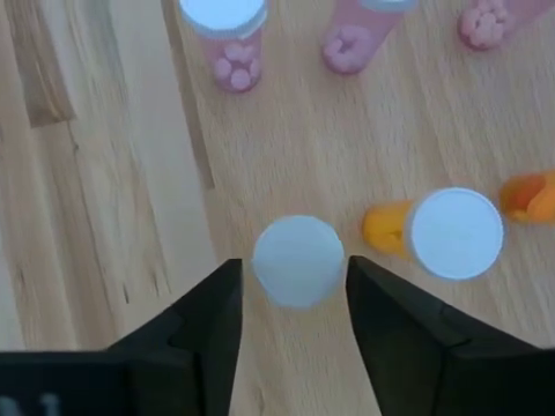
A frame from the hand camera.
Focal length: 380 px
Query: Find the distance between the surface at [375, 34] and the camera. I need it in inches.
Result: approx. 5.3 in
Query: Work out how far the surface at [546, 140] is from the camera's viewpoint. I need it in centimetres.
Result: approx. 17.2 cm
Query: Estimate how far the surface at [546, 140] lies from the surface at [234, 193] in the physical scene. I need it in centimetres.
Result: approx. 14.2 cm
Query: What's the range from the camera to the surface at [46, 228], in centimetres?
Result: approx. 30.4 cm
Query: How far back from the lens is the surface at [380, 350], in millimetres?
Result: approx. 82 mm
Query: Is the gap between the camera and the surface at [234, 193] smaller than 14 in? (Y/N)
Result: Y
